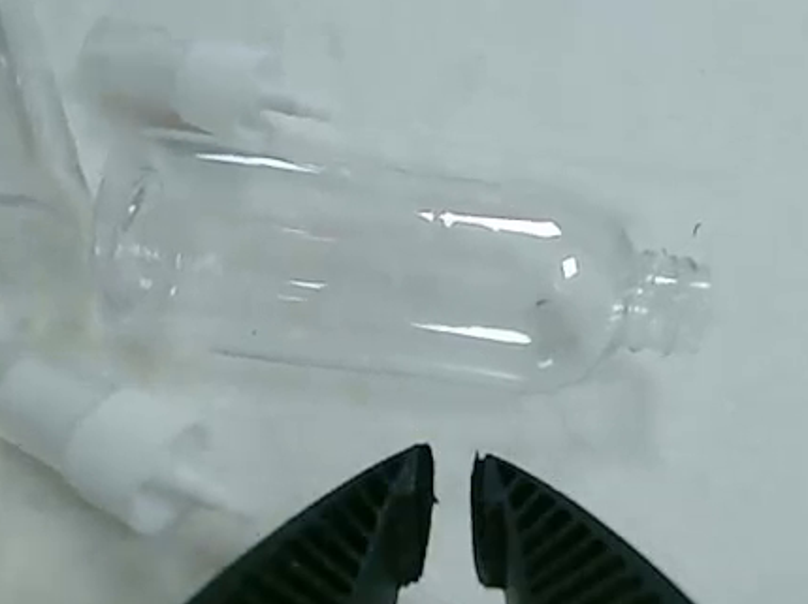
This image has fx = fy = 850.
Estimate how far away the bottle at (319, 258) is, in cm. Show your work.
Actual size: about 14.5 cm
Edge pixels: (95, 234), (705, 301)
Size in the image = sqrt((705 - 95)^2 + (301 - 234)^2) = 614 px
Depth = focal length * actual size / size in the image = 850 * 14.5 / 614 = 20.1 cm
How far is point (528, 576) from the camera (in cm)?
10.9
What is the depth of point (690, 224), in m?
0.214
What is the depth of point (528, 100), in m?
0.227
